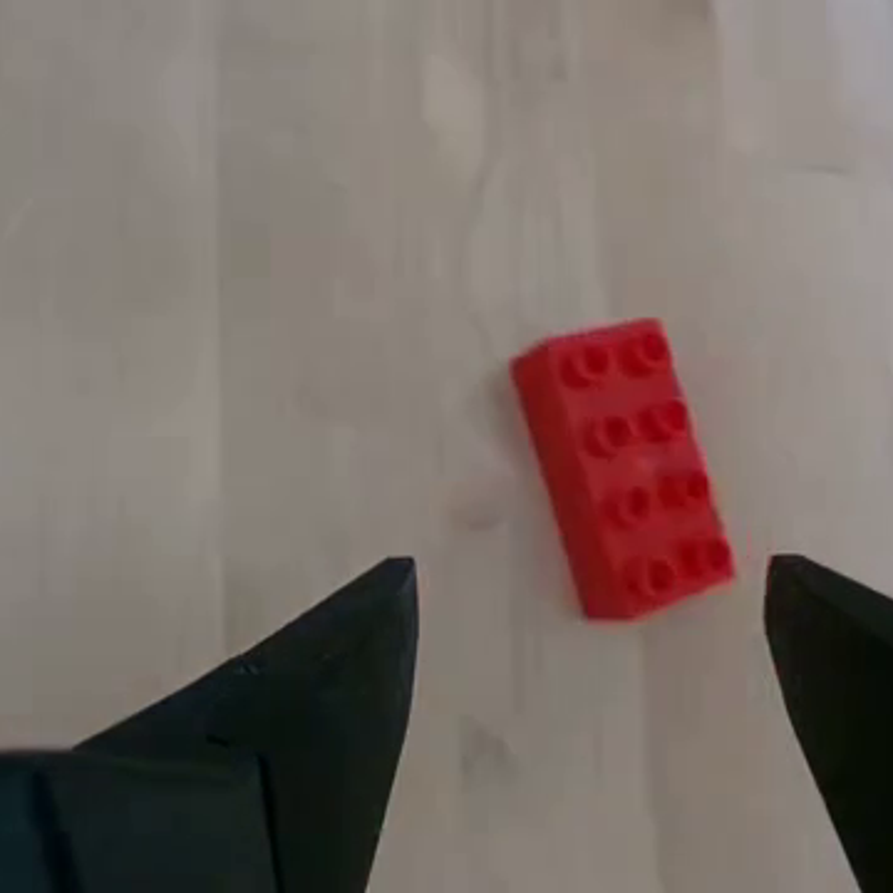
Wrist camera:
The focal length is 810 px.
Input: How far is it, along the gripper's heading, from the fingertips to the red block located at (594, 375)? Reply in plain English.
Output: Measured along the approach axis, the fingertips are short of the red block by 6.6 centimeters.
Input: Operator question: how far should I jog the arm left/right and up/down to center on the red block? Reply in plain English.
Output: To center the red block on the tool axis, the gripper moves 0.6 centimeters to the right and 1.2 centimeters up.
